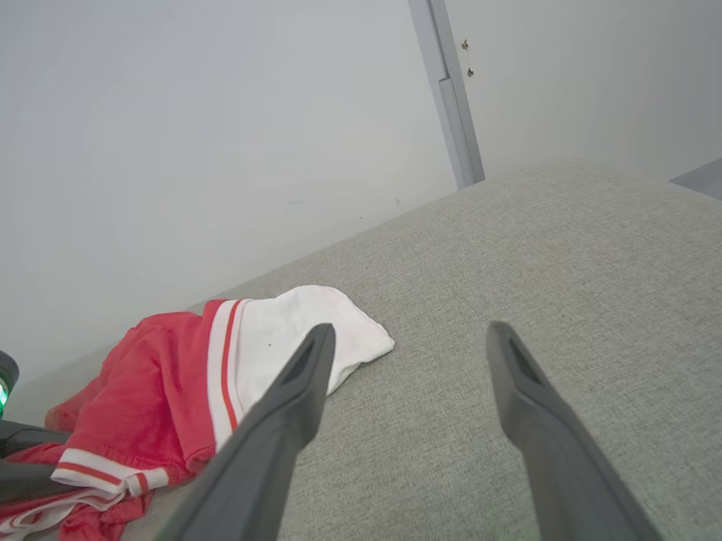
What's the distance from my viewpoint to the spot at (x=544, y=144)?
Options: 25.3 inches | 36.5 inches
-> 25.3 inches
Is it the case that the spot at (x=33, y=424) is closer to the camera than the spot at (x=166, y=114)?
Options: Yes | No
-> Yes
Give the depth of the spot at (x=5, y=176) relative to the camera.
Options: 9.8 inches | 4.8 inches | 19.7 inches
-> 19.7 inches
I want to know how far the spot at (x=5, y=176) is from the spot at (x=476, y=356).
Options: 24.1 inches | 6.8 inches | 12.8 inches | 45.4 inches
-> 24.1 inches
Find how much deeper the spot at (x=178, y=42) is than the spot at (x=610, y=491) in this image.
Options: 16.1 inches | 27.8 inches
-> 16.1 inches
